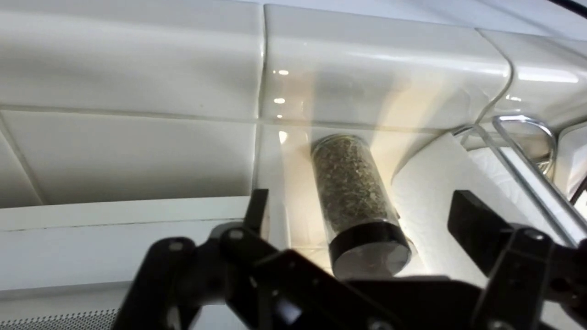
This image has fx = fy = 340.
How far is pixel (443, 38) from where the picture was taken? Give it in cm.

Approx. 22.4 cm.

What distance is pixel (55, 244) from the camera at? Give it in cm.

Approx. 20.9 cm.

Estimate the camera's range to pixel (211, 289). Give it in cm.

Approx. 11.4 cm.

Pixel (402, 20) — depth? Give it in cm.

Approx. 23.6 cm.

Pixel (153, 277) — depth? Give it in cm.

Approx. 9.3 cm.

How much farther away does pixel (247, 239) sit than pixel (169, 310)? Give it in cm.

Approx. 3.1 cm.

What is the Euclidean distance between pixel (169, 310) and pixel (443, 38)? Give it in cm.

Approx. 22.7 cm.

